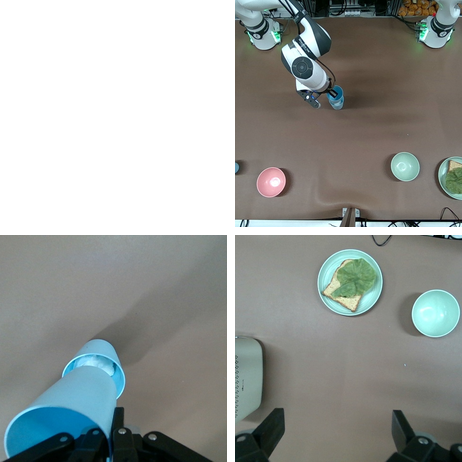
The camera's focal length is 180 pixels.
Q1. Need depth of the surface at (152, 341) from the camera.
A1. 293 millimeters

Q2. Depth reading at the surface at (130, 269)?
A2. 254 millimeters

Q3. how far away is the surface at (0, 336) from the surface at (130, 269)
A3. 219 millimeters

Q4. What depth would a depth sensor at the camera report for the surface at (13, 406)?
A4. 335 millimeters

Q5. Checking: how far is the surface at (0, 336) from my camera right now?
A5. 289 millimeters

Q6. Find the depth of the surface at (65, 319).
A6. 279 millimeters

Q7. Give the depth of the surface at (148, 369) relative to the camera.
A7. 311 millimeters

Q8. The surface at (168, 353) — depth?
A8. 301 millimeters

